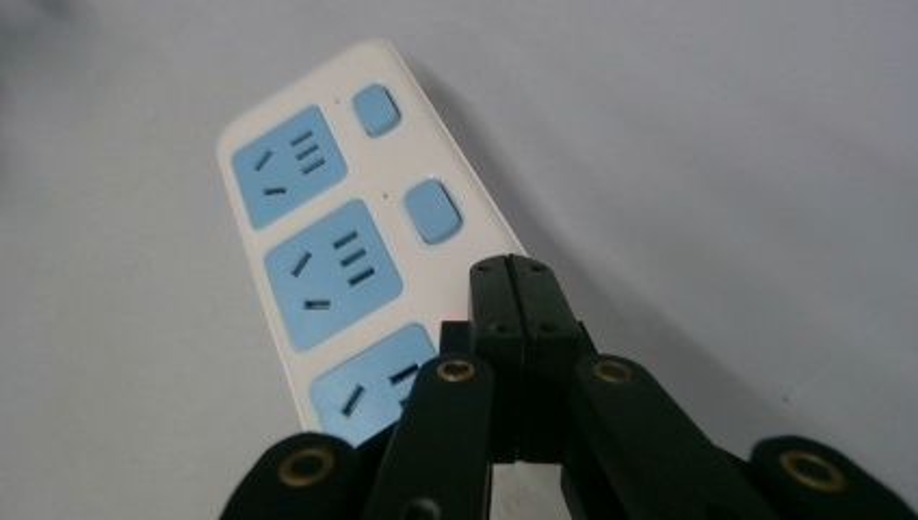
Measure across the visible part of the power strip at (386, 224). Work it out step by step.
True size: about 6.9 cm
Edges: (264, 303), (473, 170)
Size in pixels = sqrt((473 - 264)^2 + (303 - 170)^2) = 248 px
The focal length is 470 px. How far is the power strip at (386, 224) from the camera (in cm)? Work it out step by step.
Depth = focal length * true size / size in pixels = 470 * 6.9 / 248 = 13.1 cm
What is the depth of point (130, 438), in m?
0.16
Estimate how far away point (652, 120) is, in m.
0.15
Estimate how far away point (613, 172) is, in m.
0.15
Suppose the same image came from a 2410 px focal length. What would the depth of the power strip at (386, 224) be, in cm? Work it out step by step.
Depth = focal length * true size / size in pixels = 2410 * 6.9 / 248 = 67.1 cm
